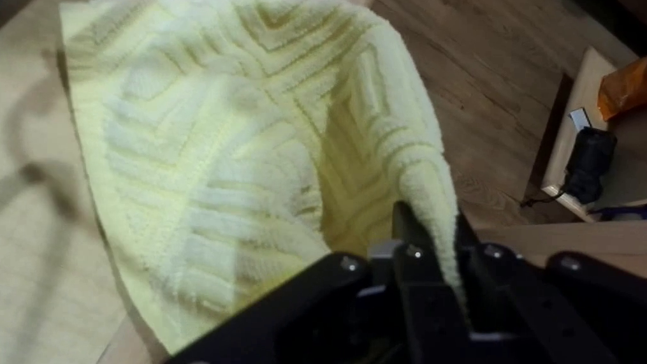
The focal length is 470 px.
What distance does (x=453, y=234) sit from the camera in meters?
0.142

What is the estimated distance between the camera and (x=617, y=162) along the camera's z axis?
1.175 m

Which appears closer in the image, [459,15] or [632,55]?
[459,15]

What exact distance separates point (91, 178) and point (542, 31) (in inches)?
60.96

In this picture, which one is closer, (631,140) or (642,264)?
(642,264)

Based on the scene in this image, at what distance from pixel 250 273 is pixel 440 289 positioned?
3.72 inches

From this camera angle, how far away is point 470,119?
49.90 inches

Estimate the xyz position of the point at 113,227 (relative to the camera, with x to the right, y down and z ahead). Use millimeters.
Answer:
(-82, 18, 186)

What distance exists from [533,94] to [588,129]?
8.53 inches

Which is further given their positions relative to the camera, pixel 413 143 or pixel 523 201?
pixel 523 201

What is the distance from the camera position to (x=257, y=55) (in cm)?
21.4

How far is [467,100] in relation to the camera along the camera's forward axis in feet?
4.186

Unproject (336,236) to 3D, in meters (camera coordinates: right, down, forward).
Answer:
(0.006, 0.023, 0.198)

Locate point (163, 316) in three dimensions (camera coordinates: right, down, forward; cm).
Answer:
(-6.1, 5.1, 18.0)

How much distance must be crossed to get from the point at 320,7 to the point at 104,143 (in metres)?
0.106

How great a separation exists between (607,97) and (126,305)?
4.627 feet

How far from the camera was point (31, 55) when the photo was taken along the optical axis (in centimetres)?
19.3

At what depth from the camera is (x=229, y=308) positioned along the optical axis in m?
0.175

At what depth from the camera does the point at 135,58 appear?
0.651 ft

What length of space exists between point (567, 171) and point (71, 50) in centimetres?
122.2

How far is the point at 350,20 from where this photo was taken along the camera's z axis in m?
0.200

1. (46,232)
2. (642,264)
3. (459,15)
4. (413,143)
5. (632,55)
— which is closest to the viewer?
(413,143)

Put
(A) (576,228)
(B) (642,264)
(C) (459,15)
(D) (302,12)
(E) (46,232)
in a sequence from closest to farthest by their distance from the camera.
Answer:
(E) (46,232)
(D) (302,12)
(B) (642,264)
(A) (576,228)
(C) (459,15)
